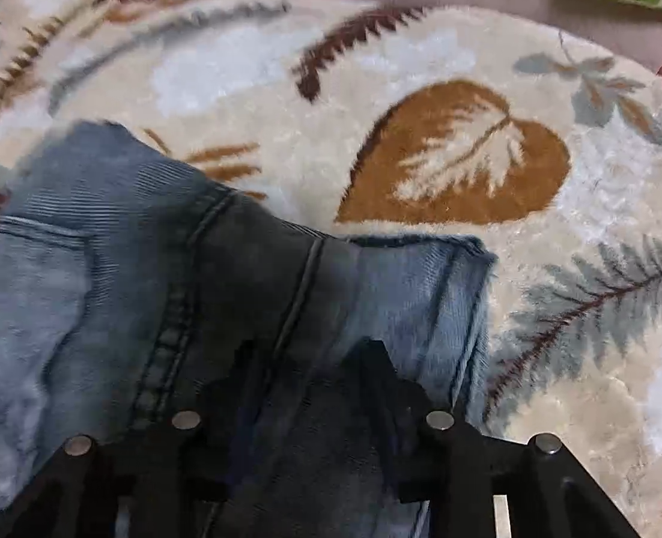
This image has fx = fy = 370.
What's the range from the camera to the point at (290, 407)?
That's 113 mm.
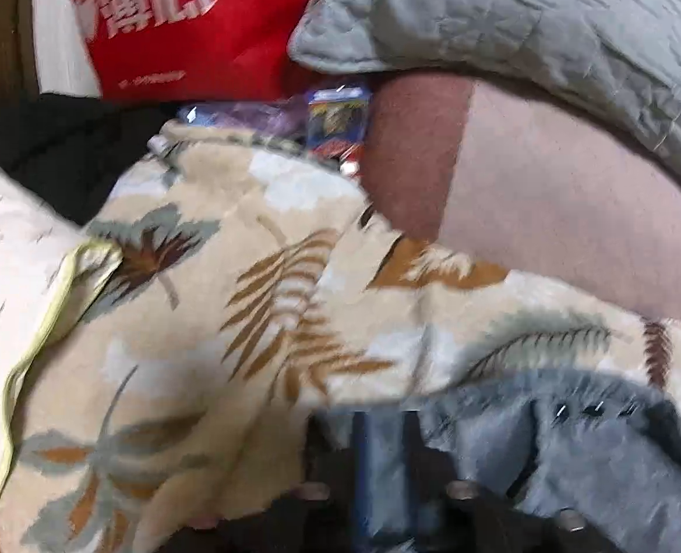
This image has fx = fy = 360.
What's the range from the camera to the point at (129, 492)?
That's 152 mm.
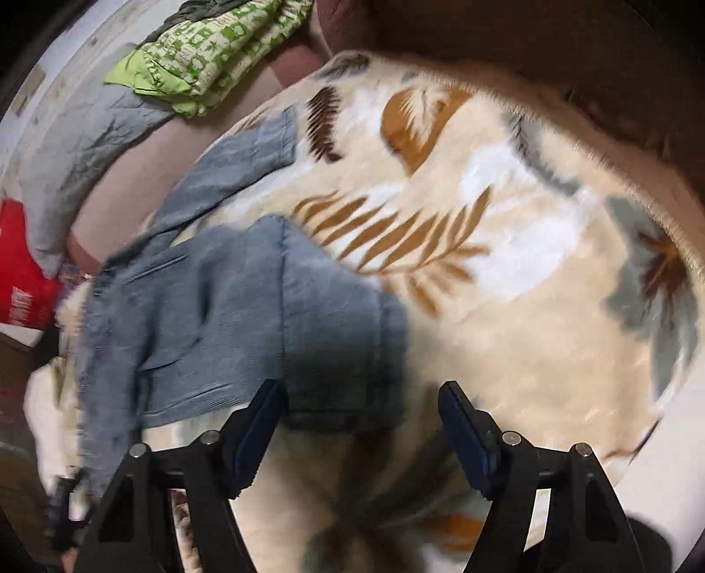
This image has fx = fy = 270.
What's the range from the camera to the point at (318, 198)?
That's 215 mm.
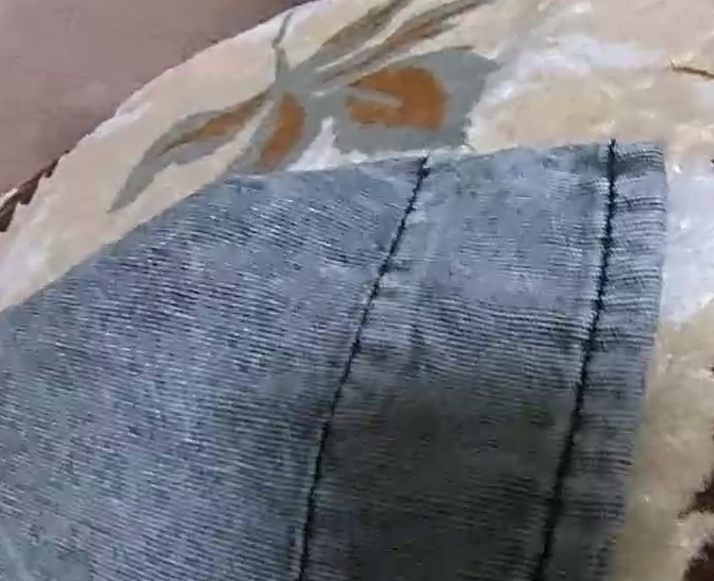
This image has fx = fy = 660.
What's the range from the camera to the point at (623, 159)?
That's 161 mm.
